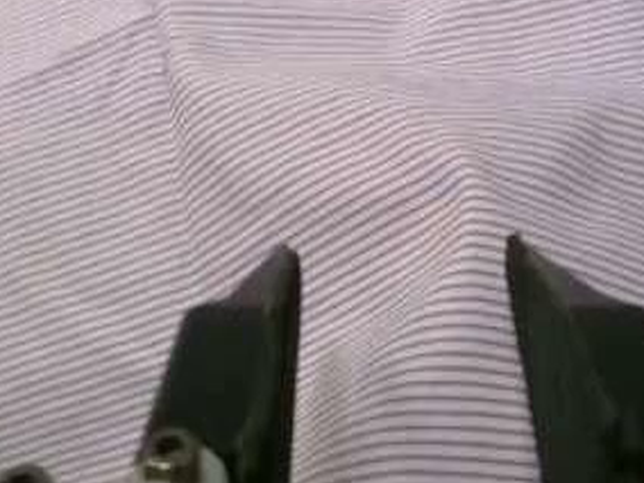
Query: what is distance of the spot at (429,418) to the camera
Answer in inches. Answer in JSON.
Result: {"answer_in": 5.7}
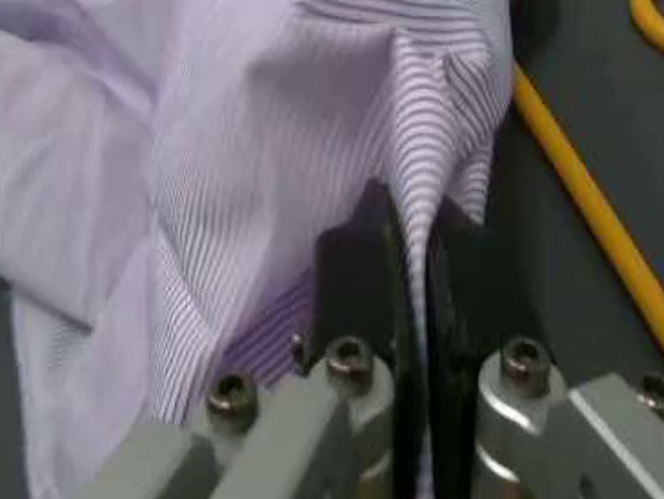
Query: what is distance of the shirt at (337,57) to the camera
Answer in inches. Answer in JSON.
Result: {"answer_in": 6.0}
